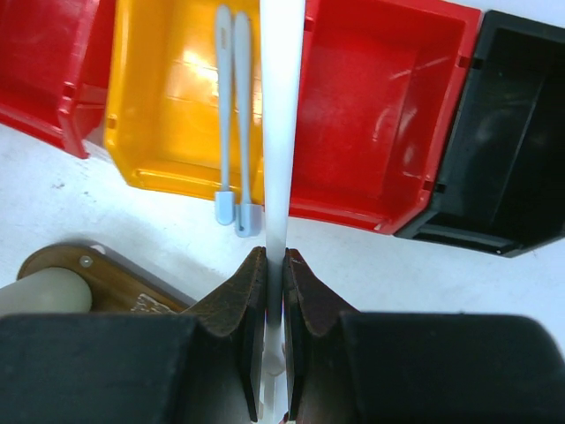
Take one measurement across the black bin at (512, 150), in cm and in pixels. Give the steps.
True size ≈ 19.2 cm
Edges: (476, 249), (518, 17)
Apparent size = sqrt((518 - 476)^2 + (249 - 17)^2) = 236 px
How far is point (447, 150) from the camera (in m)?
0.25
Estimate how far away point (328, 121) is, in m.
0.32
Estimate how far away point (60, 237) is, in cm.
34.5
